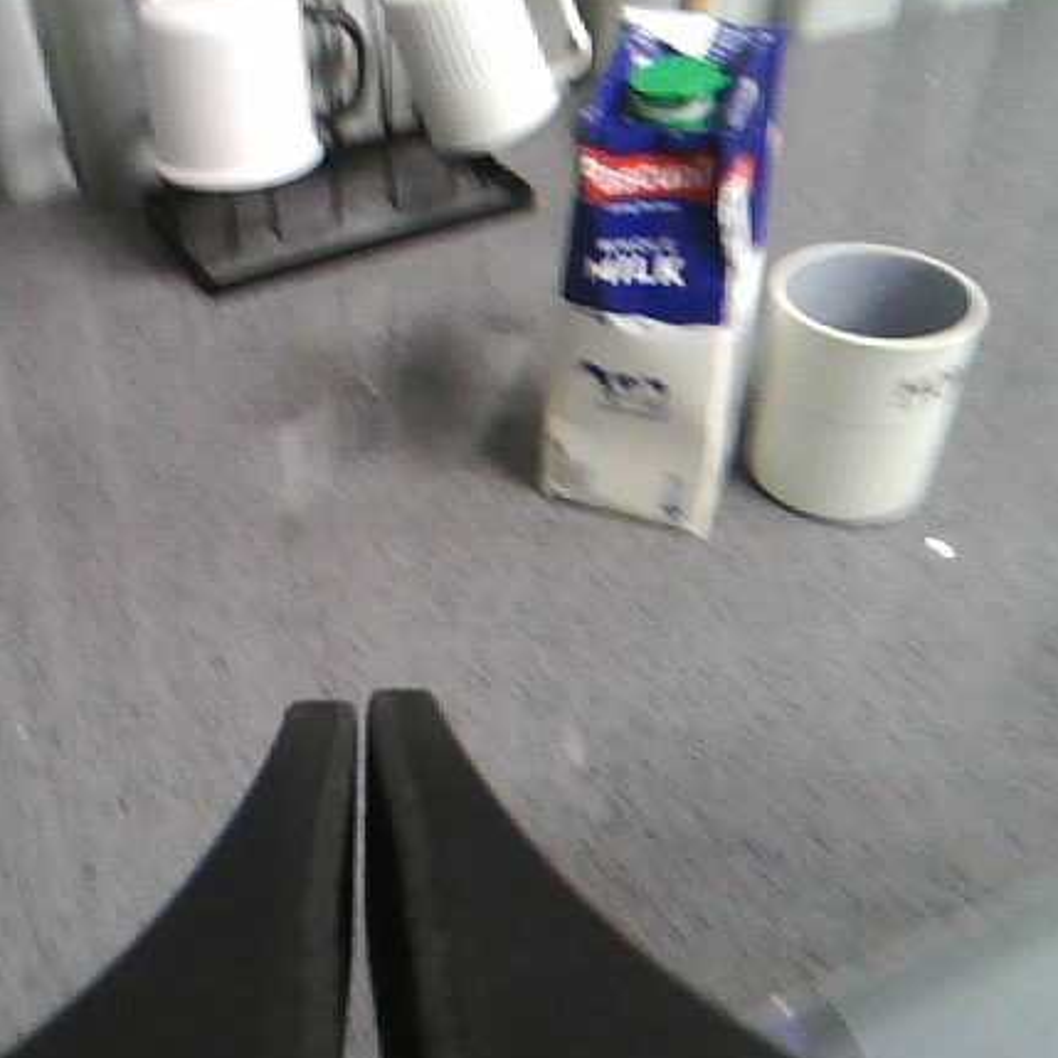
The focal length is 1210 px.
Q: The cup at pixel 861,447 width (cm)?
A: 8.2 centimeters.
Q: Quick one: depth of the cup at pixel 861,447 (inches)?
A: 20.2 inches.
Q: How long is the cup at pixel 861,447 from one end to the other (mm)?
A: 121 millimeters.
